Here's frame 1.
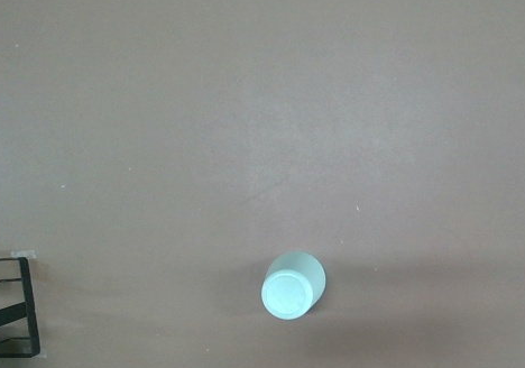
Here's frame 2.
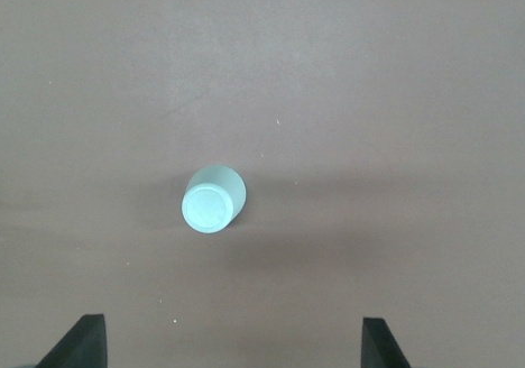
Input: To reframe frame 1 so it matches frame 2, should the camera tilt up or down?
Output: down
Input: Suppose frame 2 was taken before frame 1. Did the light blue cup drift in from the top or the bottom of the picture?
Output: the top
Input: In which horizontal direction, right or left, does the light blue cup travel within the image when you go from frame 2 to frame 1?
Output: right
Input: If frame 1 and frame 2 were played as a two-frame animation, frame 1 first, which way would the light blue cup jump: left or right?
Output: left
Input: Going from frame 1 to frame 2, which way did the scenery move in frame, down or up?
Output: up
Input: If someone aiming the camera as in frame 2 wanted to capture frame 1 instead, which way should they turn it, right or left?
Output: left
